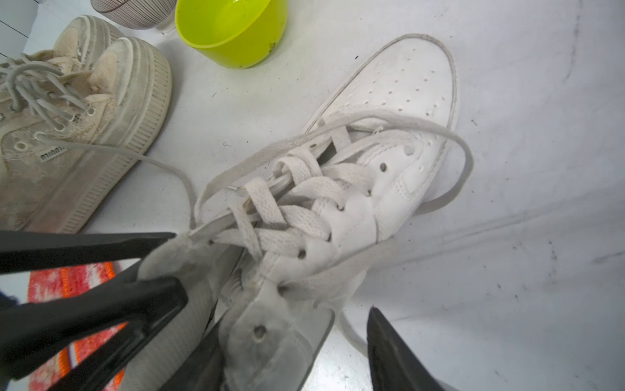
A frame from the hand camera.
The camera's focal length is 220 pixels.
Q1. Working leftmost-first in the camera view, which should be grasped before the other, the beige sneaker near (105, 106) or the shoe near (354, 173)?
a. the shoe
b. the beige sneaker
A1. b

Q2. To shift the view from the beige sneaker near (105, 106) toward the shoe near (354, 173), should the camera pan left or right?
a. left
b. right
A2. b

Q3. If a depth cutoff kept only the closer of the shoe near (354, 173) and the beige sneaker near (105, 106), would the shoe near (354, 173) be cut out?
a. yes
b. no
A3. b

